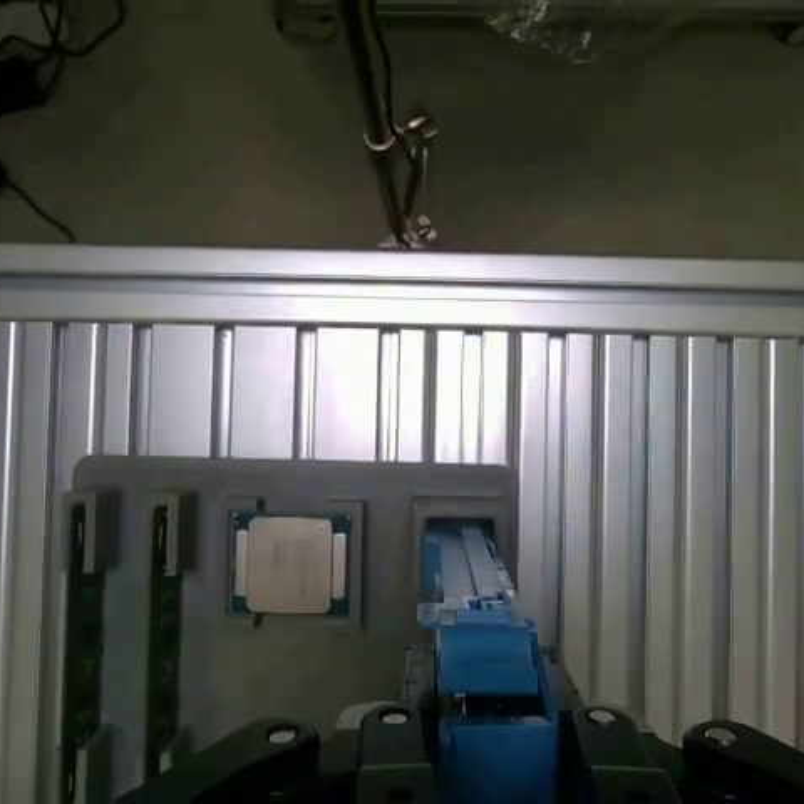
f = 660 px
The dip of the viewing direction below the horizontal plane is 86 deg.
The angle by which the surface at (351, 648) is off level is 1 deg.
